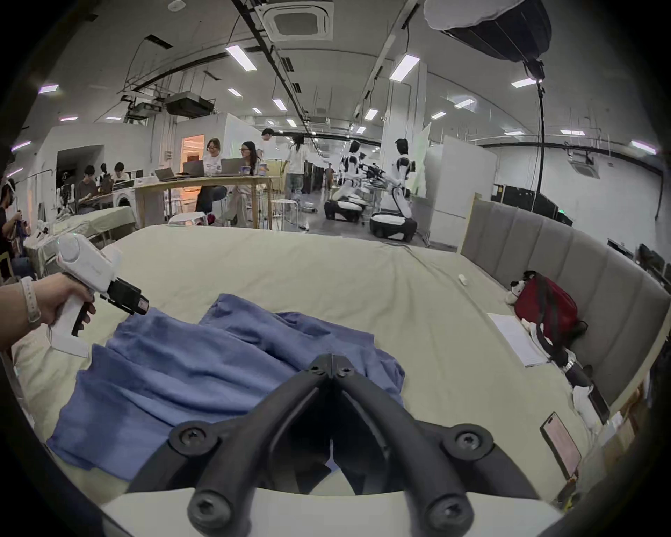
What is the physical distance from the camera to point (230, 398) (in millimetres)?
213

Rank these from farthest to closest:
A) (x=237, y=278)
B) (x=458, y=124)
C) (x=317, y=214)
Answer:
(x=458, y=124) → (x=317, y=214) → (x=237, y=278)

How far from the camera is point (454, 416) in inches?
8.61

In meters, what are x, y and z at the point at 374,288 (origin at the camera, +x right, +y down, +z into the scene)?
(0.112, 0.057, 0.564)

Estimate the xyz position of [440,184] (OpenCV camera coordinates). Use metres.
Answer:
(1.576, -1.256, 2.541)

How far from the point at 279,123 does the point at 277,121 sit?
0.16 meters

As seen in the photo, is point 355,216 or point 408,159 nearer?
point 408,159

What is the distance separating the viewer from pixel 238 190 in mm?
2155

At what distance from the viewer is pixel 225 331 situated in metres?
0.31

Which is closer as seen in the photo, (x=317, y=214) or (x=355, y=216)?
(x=355, y=216)

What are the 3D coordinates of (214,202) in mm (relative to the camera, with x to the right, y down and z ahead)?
(-1653, -907, 2311)

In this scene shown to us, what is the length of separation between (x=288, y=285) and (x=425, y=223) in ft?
10.10

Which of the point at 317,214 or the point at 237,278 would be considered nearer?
the point at 237,278

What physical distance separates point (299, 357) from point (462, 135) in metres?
9.98

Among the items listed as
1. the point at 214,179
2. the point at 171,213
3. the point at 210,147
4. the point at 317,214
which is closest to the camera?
the point at 214,179

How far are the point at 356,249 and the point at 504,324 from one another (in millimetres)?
643

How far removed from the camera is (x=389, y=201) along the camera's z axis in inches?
136.24

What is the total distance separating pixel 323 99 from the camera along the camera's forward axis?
6.28 metres

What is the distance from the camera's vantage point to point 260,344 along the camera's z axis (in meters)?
0.30

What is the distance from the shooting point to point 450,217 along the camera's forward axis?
8.897 feet

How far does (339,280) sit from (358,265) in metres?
0.14

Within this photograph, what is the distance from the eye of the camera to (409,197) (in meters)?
2.79

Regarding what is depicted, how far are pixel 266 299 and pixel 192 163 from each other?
226.8cm
